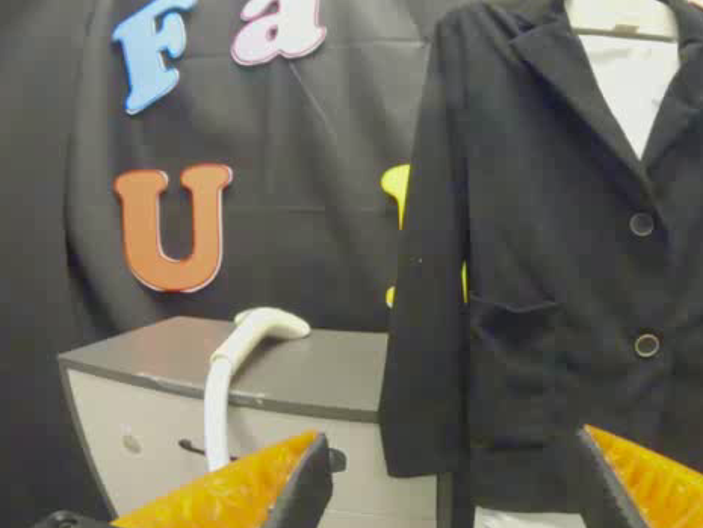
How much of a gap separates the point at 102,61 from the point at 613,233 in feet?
3.901

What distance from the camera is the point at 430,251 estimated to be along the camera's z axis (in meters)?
0.427

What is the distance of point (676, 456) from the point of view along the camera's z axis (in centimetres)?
34.4

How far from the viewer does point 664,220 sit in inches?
13.88

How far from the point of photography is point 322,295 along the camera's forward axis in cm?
95.8

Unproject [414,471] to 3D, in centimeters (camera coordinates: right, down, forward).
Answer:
(5.2, 23.1, 43.2)

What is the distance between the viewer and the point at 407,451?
0.427 m

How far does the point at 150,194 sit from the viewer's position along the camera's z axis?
40.08 inches

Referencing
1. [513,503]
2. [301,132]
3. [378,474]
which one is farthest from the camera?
[301,132]

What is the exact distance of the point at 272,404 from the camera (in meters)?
0.486

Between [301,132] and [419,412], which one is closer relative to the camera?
[419,412]

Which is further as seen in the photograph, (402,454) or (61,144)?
(61,144)

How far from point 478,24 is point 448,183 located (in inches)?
7.88

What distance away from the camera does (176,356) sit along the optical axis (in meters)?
0.609

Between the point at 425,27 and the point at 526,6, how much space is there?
1.600 feet

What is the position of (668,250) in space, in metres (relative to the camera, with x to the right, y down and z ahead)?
(0.274, -0.012, 0.360)

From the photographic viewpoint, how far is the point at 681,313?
35.6 cm

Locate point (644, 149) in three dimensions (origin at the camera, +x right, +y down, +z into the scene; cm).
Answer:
(26.4, -12.2, 37.6)

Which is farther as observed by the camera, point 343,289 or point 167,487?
point 343,289

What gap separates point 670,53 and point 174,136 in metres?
0.941

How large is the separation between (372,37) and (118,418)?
2.833 ft

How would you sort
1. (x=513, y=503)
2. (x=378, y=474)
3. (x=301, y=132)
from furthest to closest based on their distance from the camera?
(x=301, y=132)
(x=378, y=474)
(x=513, y=503)

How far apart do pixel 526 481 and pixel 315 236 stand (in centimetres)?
67.0
